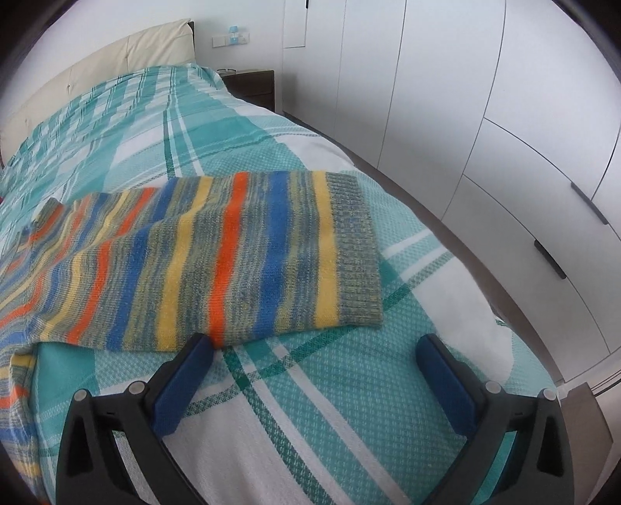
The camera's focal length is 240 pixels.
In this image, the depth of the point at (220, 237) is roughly 11 centimeters.
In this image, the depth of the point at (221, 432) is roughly 6 centimeters.
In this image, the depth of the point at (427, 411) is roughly 7 centimeters.
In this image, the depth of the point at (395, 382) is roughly 8 centimeters.
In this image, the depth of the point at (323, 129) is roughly 118 centimeters.
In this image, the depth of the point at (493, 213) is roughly 55 centimeters.
